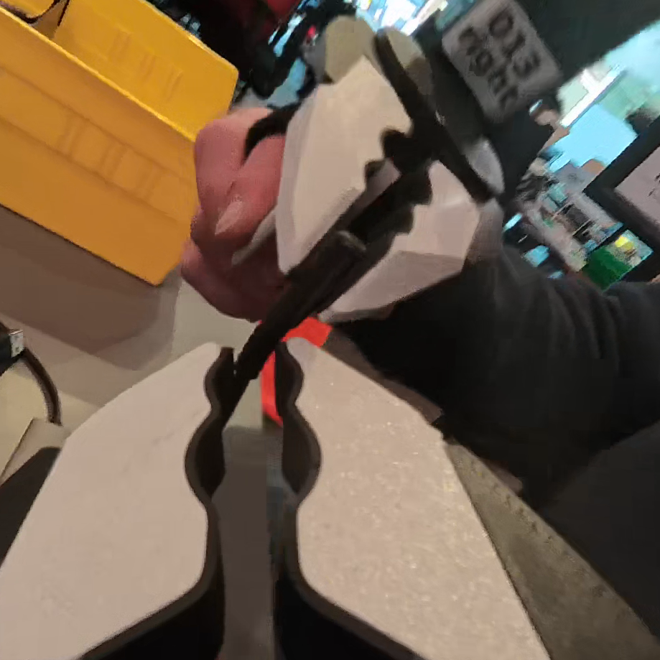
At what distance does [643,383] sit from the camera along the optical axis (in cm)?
40.0

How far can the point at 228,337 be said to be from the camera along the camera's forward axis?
403mm

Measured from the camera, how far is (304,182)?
139 mm

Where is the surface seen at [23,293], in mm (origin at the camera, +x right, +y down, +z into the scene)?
(-166, -18, 293)

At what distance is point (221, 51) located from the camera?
244.7 centimetres

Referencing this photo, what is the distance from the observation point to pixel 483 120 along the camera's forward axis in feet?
0.832

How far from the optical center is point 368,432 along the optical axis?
9.7 cm

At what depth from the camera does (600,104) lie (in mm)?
5468

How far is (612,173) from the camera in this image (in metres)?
0.770

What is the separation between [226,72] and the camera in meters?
0.497
